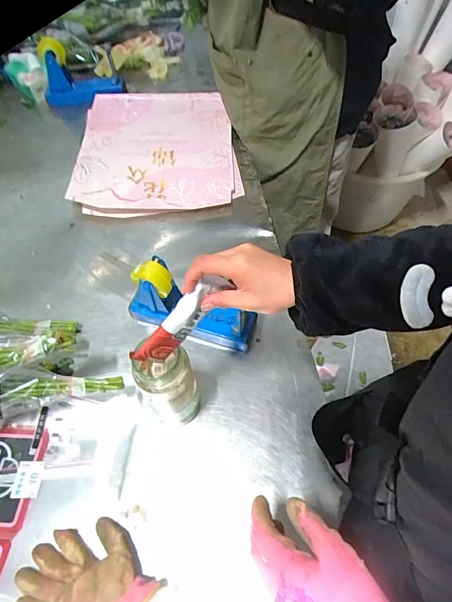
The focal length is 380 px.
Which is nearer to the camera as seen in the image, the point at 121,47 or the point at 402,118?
the point at 121,47

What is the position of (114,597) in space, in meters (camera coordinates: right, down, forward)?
(-0.117, 0.312, 0.404)

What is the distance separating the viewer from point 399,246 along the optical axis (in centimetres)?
36.8

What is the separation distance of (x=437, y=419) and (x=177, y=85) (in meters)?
1.076

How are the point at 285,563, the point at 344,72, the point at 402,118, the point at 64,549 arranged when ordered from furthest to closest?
1. the point at 402,118
2. the point at 344,72
3. the point at 64,549
4. the point at 285,563

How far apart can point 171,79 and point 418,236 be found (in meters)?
0.920

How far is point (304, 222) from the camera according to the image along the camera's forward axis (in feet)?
3.353

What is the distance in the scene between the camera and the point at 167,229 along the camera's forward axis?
0.770 metres

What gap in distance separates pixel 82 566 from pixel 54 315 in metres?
0.372

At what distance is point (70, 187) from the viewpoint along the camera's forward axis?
802mm

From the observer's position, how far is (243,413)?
56.2 cm

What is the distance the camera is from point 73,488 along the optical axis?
1.656 ft

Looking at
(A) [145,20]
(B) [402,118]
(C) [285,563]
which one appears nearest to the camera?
(C) [285,563]

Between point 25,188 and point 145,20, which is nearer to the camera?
point 25,188

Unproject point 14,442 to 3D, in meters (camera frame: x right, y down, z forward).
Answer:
(-0.299, 0.200, 0.544)

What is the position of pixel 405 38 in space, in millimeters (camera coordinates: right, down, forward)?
(624, -913, 1331)

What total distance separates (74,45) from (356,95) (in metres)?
0.760

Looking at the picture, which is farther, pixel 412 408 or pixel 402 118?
pixel 402 118

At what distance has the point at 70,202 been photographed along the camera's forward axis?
79.1cm

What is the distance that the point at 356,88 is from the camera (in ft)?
2.744

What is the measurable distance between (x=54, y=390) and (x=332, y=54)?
0.781 meters

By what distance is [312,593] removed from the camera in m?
0.276

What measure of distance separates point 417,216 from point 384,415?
5.708ft
